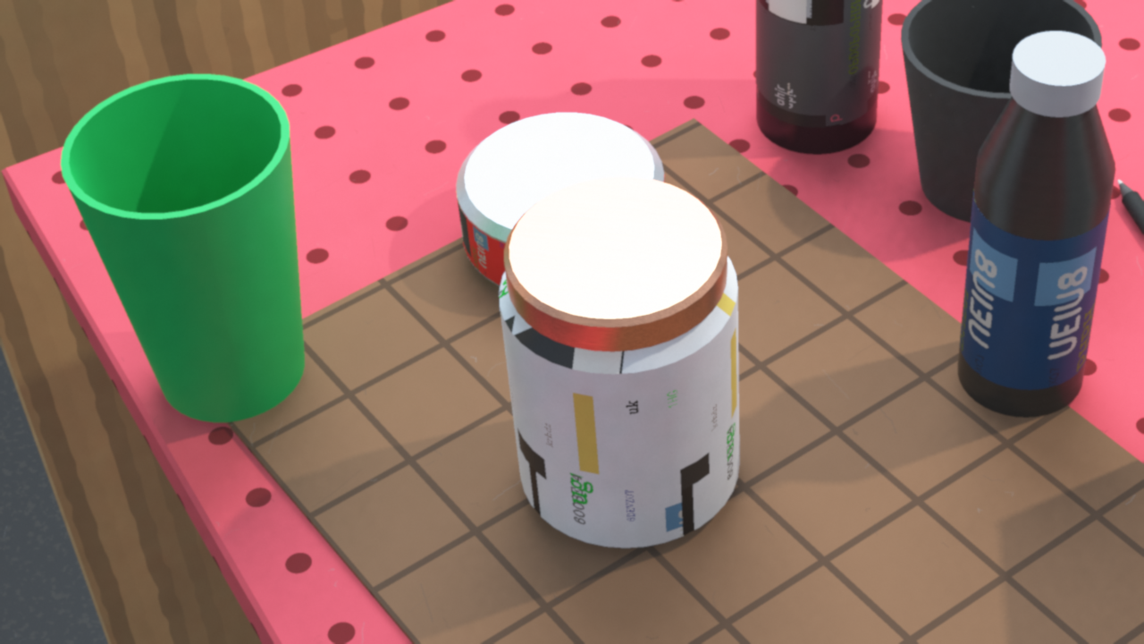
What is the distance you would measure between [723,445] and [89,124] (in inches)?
10.15

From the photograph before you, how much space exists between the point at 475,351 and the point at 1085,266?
239mm

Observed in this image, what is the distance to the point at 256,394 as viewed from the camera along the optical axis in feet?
2.568

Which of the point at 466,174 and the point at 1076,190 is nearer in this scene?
the point at 1076,190

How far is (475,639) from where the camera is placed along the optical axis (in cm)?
70.7

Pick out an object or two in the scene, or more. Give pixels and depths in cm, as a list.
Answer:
- cup [206,259]: 72.1 cm
- bottle [1038,232]: 70.2 cm

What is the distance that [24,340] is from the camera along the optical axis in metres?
1.194

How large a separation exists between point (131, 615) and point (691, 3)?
0.641 m

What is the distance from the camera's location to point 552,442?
0.699 m

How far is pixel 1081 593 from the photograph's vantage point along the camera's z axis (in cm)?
70.5

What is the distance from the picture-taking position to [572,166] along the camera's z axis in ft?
2.733

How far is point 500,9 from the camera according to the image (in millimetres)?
980

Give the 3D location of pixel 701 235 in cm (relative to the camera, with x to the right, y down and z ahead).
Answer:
(4.3, -2.9, 68.0)

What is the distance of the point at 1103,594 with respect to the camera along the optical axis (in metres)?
0.704

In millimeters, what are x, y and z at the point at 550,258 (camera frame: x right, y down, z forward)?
(-7, -21, 676)

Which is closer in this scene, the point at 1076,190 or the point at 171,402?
the point at 1076,190

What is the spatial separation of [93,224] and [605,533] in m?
0.210

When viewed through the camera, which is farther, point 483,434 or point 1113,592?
point 483,434
